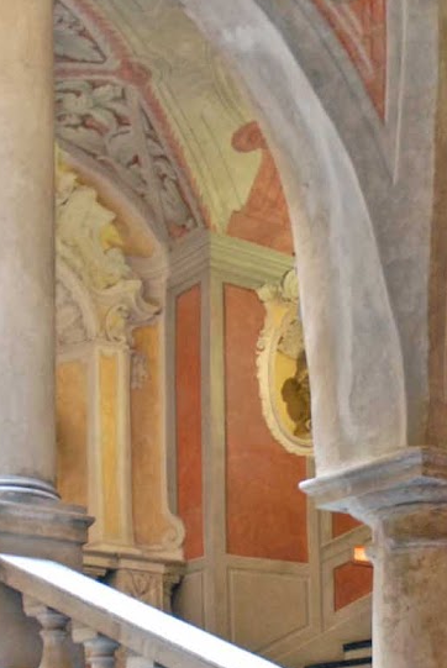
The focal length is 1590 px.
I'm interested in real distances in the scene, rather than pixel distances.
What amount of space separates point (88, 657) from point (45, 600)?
0.91ft

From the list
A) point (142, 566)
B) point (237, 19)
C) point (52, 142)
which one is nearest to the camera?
point (237, 19)

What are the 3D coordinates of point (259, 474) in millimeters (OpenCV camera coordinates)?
(245, 946, 10694)

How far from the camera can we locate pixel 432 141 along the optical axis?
4.21 m

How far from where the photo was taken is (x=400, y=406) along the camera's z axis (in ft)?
13.9

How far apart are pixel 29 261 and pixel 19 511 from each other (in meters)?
1.04

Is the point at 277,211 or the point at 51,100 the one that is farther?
the point at 277,211

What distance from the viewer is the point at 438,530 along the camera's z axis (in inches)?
165

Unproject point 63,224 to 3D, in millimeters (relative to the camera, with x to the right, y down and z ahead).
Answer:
(-1043, -718, 10525)

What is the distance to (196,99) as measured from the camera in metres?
10.4

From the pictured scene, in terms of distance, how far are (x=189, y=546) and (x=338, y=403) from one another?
6.25m

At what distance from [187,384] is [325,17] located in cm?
680

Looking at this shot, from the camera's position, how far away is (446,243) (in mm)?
4292

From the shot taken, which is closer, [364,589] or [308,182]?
[308,182]

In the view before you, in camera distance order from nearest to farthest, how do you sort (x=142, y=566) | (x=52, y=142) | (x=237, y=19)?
(x=237, y=19) → (x=52, y=142) → (x=142, y=566)

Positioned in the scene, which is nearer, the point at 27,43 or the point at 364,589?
the point at 27,43

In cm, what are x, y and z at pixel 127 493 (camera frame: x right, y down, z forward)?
(-63, 105, 1049)

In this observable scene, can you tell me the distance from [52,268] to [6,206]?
325 millimetres

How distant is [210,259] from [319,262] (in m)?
6.29

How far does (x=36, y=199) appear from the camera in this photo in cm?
658

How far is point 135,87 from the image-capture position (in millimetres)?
10252

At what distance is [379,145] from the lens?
4.22 metres

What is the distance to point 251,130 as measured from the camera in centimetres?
1058
